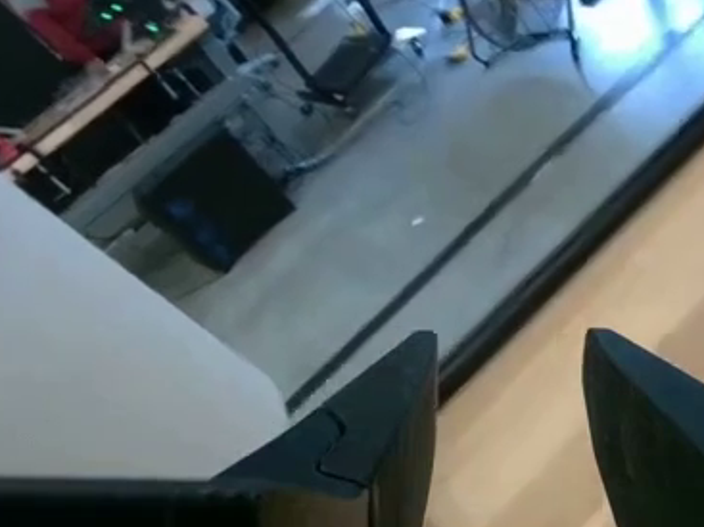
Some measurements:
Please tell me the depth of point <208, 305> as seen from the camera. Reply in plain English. The distance between the lens and point <208, 305> is 3.07 m.
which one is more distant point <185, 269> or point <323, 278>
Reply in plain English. From the camera's viewpoint, the farther of point <185, 269> and point <323, 278> is point <185, 269>.
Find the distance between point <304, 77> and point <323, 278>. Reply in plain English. In the real scene, point <304, 77> and point <323, 278> are separated by 1.52 m, point to point.
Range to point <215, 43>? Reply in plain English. The distance between the lens and point <215, 43> is 3.32 m.
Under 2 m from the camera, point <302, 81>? no
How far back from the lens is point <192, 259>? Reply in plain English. The camera sees point <192, 259> at a depth of 3.32 m.
